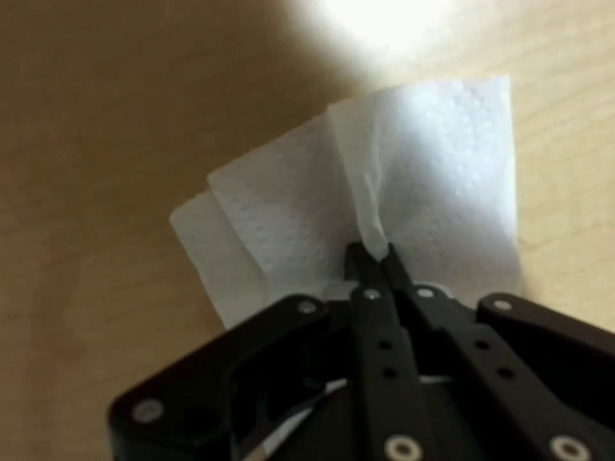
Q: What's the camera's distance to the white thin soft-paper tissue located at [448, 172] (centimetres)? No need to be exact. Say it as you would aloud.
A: Seventeen centimetres.
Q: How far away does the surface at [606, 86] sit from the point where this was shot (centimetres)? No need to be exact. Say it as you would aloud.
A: Seventeen centimetres.
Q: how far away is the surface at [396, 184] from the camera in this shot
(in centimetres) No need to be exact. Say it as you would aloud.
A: Seventeen centimetres.
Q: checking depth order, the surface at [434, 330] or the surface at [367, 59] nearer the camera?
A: The surface at [434, 330].
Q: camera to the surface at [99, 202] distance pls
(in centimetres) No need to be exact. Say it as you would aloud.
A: Sixteen centimetres.
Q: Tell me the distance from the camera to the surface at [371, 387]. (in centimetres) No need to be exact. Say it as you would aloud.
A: Eight centimetres.
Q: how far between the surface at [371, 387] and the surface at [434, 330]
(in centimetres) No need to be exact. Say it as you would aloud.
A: Three centimetres.
